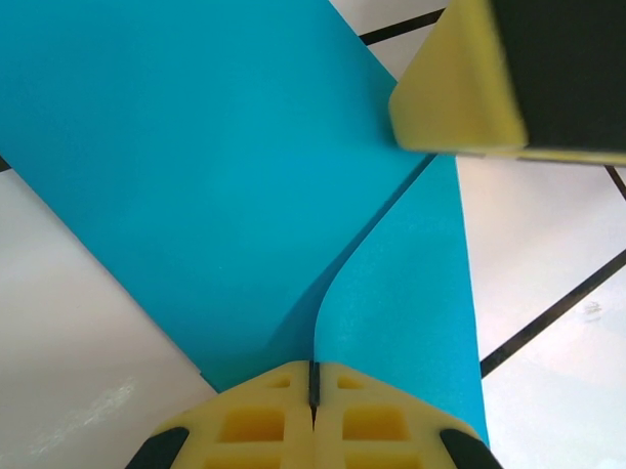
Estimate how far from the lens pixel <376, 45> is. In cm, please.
Pixel <376, 45> sits about 12.6cm away.
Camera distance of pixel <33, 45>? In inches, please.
That's 3.8in.
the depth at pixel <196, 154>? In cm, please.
Around 10.2cm.
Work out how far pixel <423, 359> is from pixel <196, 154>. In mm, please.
Roughly 78mm in a straight line.
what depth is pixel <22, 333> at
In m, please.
The camera is 0.083m from pixel <22, 333>.
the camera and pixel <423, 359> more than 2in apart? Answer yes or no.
Yes
